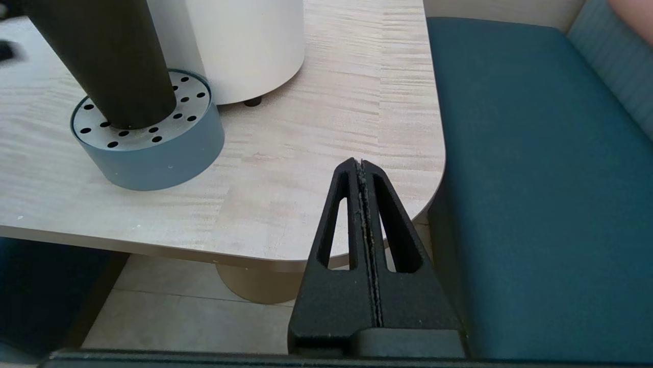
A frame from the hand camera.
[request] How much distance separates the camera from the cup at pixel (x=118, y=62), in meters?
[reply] About 0.233 meters.
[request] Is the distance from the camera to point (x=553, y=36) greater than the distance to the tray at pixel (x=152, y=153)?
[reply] Yes.
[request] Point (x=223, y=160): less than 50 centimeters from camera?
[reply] Yes.
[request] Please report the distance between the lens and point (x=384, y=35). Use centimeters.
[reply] About 48.9 centimeters.
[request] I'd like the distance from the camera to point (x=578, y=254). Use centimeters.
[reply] About 59.5 centimeters.
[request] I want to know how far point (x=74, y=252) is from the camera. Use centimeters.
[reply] About 84.9 centimeters.
